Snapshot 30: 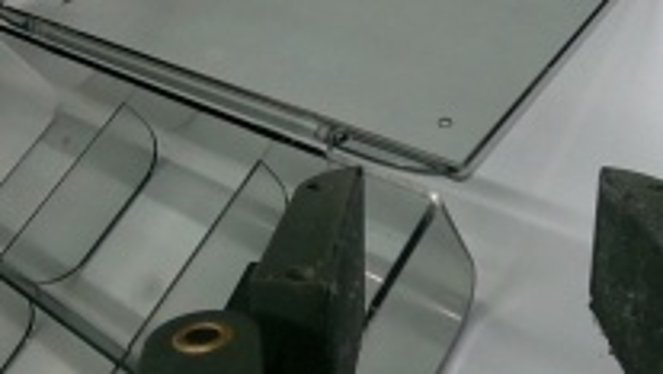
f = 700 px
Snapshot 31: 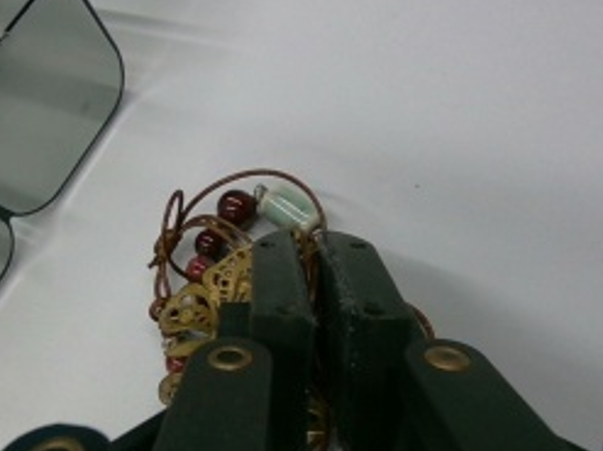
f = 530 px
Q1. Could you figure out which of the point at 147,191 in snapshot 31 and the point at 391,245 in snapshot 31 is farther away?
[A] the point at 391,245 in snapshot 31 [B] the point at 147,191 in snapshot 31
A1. [B] the point at 147,191 in snapshot 31

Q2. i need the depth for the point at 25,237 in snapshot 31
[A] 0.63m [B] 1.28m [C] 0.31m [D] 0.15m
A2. [D] 0.15m

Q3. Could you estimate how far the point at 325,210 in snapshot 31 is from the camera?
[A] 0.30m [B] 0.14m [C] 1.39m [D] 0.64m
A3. [B] 0.14m

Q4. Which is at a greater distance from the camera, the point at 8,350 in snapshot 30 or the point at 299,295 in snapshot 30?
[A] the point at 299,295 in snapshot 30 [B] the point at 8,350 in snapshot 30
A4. [B] the point at 8,350 in snapshot 30

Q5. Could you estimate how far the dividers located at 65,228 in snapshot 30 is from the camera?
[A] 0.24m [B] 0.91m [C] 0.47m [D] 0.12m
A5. [A] 0.24m

